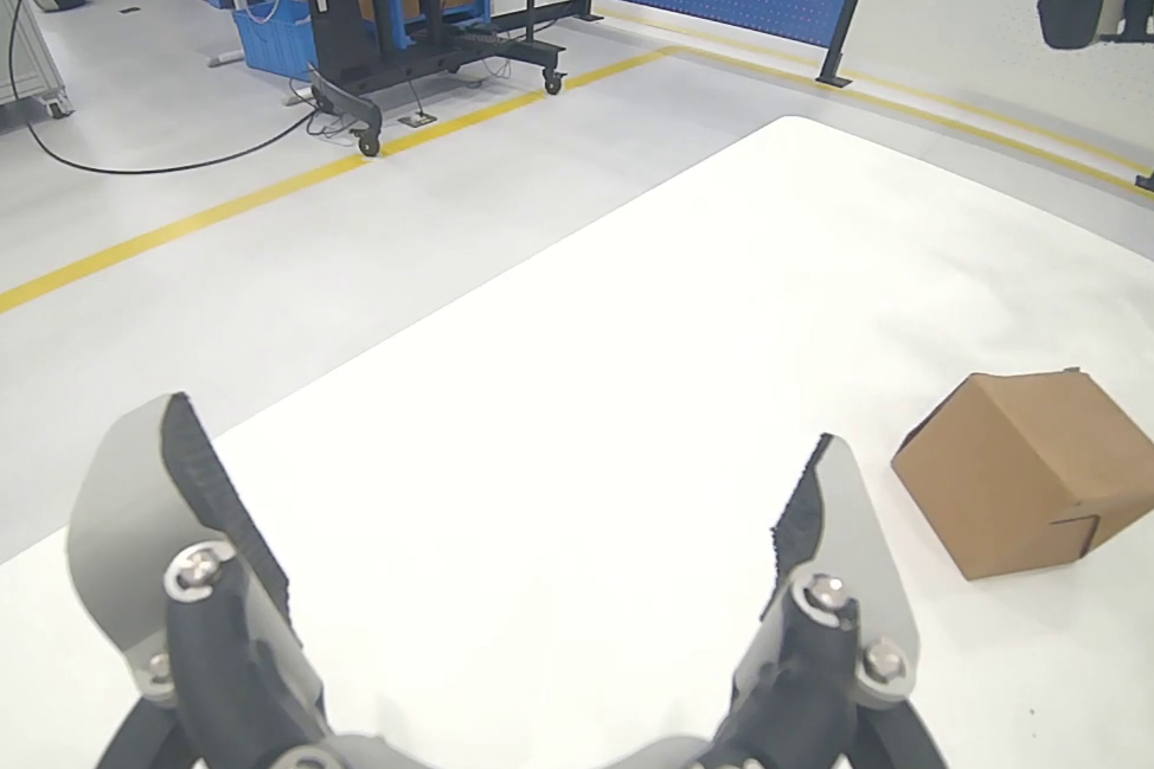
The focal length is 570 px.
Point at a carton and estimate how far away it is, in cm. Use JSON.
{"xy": [1031, 488], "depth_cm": 26.0}
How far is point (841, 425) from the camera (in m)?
0.372
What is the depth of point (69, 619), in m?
0.256
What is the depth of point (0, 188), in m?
1.820
